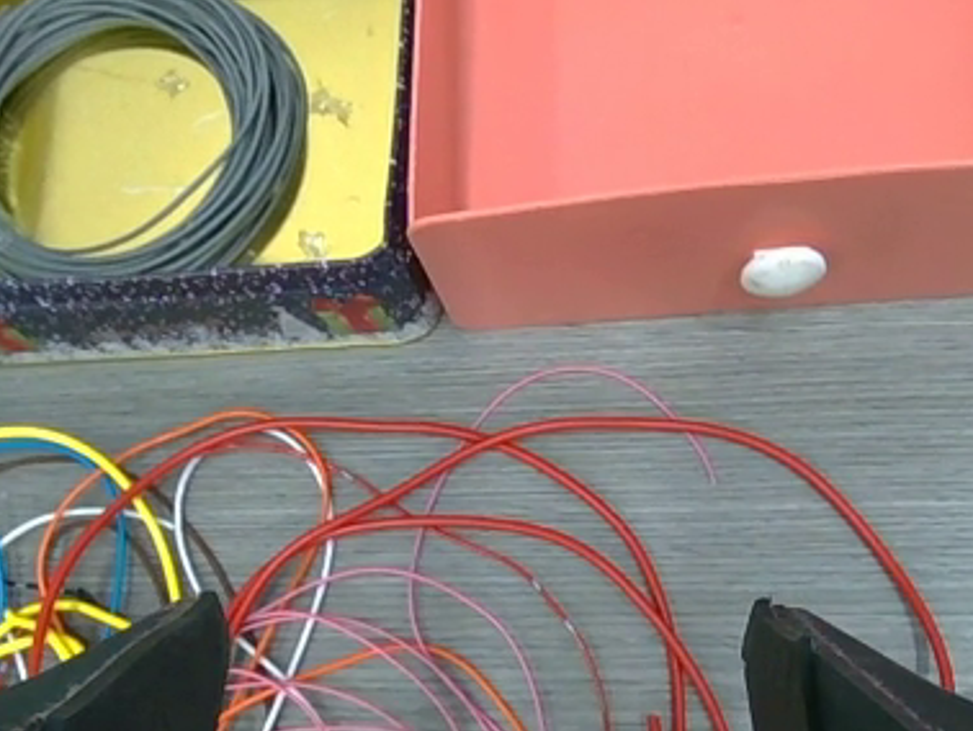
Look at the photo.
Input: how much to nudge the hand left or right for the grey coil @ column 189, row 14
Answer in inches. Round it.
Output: 4 inches to the left
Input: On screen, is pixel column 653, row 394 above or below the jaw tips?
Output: above
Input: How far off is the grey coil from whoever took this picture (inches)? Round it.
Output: 13 inches
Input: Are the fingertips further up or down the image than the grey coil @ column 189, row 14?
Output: down
